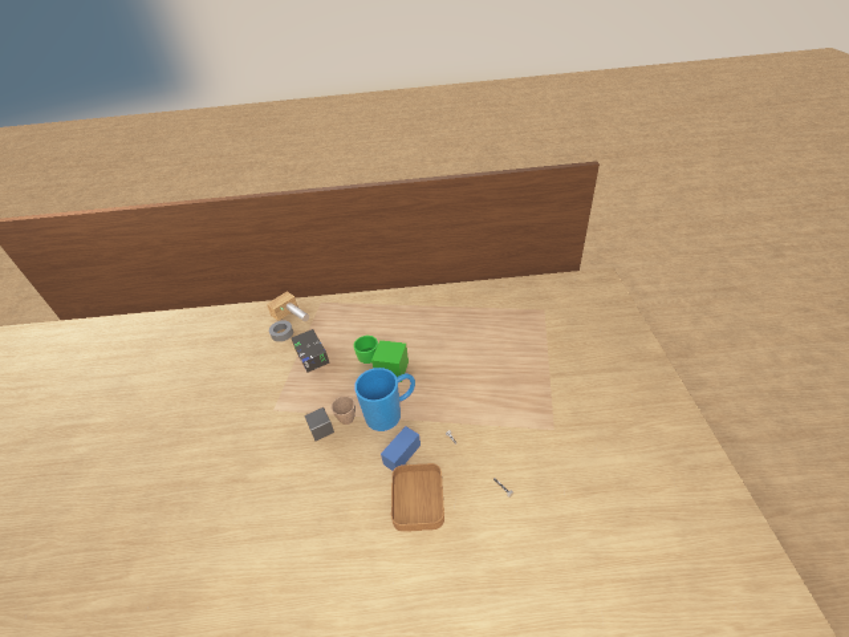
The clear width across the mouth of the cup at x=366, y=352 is 1.9 in.
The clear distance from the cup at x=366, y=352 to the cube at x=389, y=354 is 0.4 in.
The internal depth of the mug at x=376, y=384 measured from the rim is 3.7 in.
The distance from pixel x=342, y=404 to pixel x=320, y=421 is 2.4 in.
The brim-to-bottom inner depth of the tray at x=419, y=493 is 0.8 in.
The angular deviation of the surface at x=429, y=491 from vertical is 90°.
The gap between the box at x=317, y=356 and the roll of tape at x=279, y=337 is 1.6 in.
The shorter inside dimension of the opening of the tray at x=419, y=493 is 3.2 in.
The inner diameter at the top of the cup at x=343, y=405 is 1.6 in.
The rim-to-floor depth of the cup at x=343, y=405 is 1.5 in.
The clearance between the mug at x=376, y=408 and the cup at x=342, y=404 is 0.4 in.
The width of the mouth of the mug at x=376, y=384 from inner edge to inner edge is 2.8 in.
